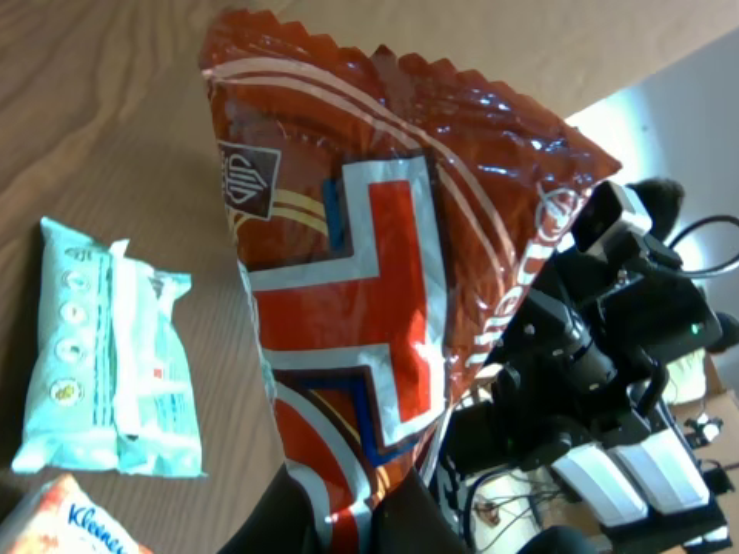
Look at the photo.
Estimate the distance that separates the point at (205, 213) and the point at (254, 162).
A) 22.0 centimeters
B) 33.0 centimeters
B) 33.0 centimeters
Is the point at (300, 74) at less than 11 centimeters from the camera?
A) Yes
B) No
A) Yes
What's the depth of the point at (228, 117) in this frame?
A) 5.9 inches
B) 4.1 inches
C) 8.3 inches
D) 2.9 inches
D) 2.9 inches
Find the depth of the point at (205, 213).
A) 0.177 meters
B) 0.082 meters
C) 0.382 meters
C) 0.382 meters
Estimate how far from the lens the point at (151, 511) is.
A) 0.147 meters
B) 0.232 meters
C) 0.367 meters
B) 0.232 meters
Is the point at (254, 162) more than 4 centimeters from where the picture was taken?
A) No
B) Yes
B) Yes
